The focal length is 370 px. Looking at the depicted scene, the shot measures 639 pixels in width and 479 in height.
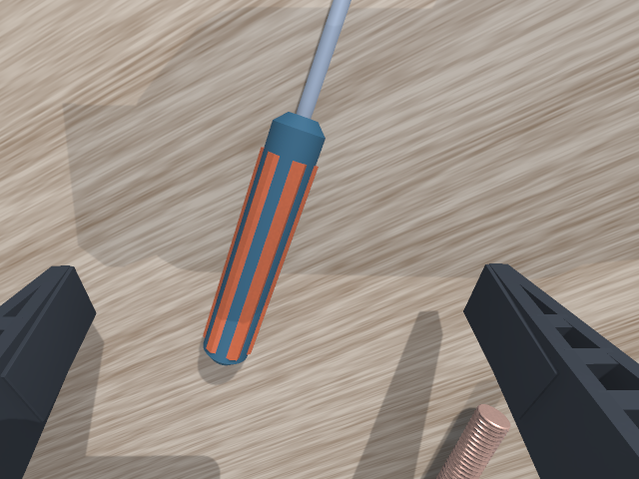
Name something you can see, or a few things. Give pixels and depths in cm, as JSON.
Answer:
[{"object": "screwdriver", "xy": [271, 214], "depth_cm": 8.9}]

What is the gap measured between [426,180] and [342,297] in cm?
4.1

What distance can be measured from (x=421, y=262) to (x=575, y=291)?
47 millimetres

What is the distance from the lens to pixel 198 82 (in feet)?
0.300

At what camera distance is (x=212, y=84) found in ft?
0.301

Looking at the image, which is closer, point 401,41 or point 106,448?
point 401,41

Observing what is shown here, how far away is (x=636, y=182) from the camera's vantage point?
109 mm

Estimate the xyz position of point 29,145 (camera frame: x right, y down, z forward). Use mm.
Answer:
(-78, -26, 92)

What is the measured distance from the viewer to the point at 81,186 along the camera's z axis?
9.7 centimetres

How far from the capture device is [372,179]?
0.103 m

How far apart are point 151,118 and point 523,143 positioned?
0.321 ft

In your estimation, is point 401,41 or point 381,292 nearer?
point 401,41

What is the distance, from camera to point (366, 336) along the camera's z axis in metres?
0.118

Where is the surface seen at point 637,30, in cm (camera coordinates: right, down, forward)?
(7.5, -5.0, 9.7)

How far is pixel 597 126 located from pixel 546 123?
0.043 feet

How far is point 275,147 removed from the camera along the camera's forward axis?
0.086 metres

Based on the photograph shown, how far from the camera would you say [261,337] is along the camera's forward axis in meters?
0.115
